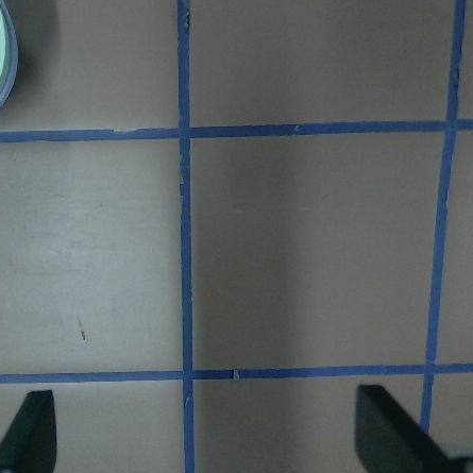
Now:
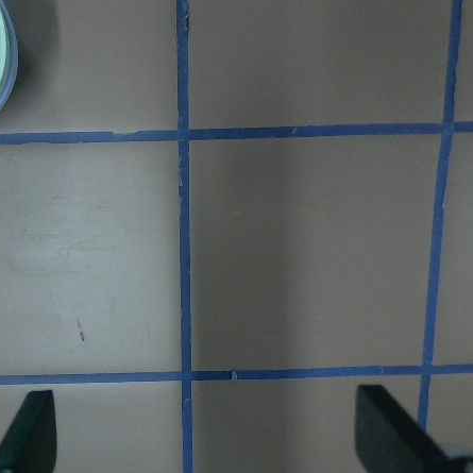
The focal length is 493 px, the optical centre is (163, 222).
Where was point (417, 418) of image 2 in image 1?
[419, 418]
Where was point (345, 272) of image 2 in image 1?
[348, 271]
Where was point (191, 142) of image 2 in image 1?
[193, 140]
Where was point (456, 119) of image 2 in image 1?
[459, 117]
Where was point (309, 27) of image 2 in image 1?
[311, 23]
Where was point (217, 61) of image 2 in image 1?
[218, 58]
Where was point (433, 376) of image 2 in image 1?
[436, 376]
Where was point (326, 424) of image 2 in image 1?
[328, 424]
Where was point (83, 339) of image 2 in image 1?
[84, 338]
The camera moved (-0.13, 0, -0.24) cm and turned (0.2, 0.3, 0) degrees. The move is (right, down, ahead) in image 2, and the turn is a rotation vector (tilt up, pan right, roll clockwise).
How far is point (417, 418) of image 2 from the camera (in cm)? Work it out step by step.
Match in image 1: (419, 418)
Lens distortion: small
Corrected for the turn = (419, 418) rotated by (-0.2, -0.3, 0) degrees = (416, 419)
Disparity in x = 416 - 417 = -1 px, too small to triangulate
Estimated depth ≈ 50.3 cm
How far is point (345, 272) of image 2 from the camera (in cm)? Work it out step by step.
Match in image 1: (348, 271)
Lens distortion: small
Corrected for the turn = (348, 271) rotated by (-0.2, -0.3, 0) degrees = (345, 273)
Disparity in y = 273 - 272 = 1 px, too small to triangulate
Estimated depth ≈ 47.6 cm
